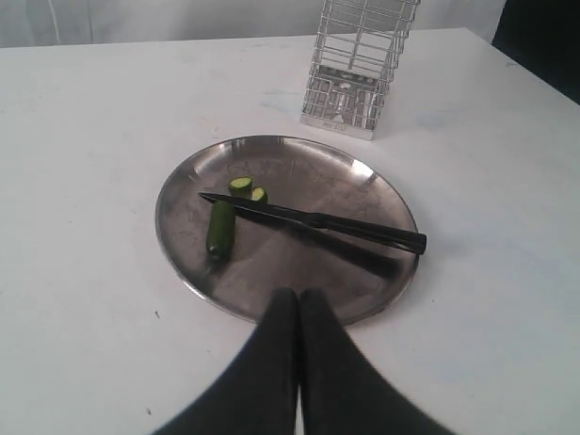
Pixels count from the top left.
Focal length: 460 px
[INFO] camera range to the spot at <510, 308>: 441 mm
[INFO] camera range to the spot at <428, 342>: 398 mm
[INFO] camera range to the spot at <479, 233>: 510 mm
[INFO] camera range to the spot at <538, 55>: 1009 mm
